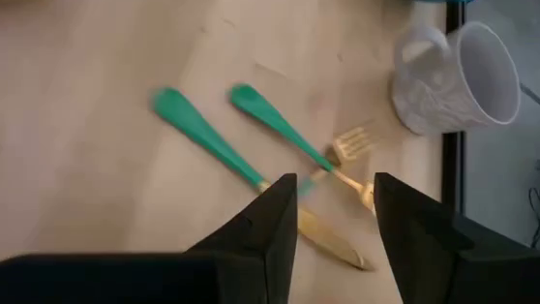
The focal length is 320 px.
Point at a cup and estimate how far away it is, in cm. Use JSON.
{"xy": [457, 77], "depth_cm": 27.4}
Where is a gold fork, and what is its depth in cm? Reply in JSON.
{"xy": [352, 141], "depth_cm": 31.1}
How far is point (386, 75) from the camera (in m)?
0.361
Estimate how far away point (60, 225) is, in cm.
17.9
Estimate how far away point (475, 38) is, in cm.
31.1
